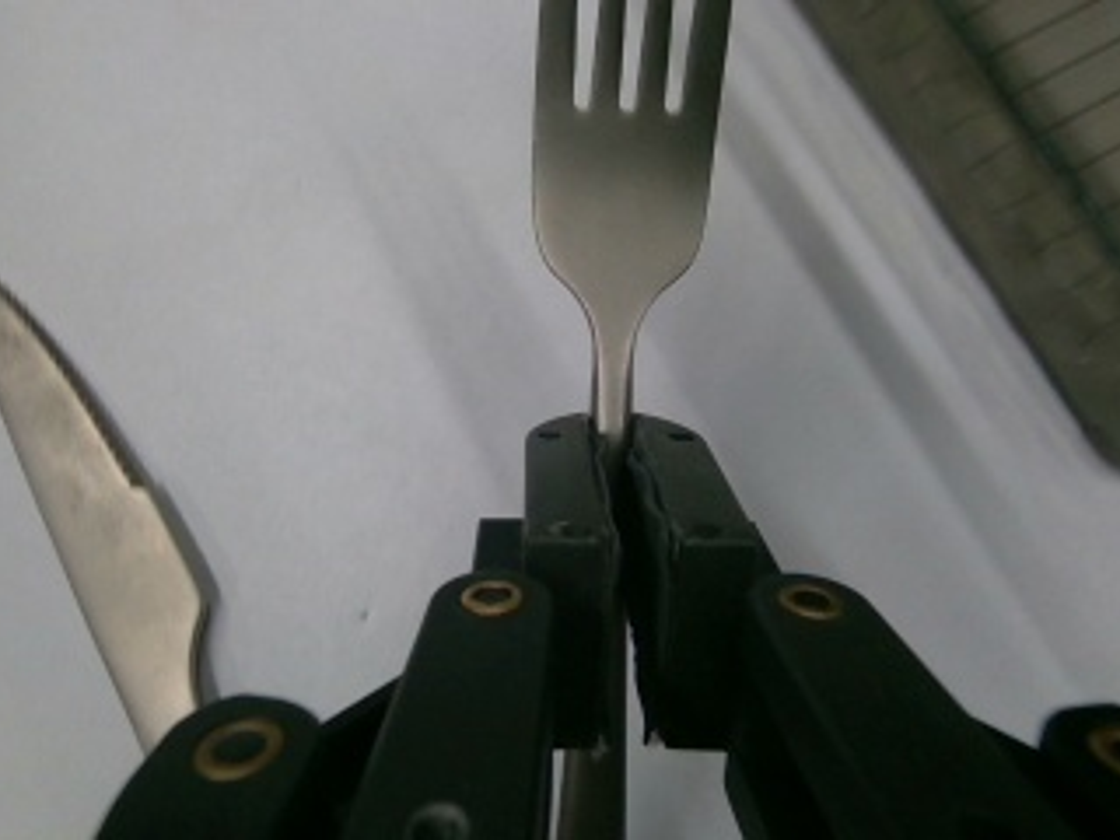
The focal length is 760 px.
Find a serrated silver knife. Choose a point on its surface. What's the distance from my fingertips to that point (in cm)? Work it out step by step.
Where the fingertips would meet: pixel (591, 464), depth ≈ 11.2 cm
Serrated silver knife: pixel (117, 533), depth ≈ 14.4 cm
Forward = object depth − fingertip depth = 14.4 − 11.2 = 3.2 cm
Right of the fingertips ≈ -8.8 cm
Down from the fingertips ≈ 1.5 cm
Total distance = √(forward² + right² + down²) = √(3.2² + (-8.8)² + 1.5²) = 9.5 cm
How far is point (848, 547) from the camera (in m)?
0.143
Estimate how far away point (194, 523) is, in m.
0.145
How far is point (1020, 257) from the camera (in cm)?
14.0
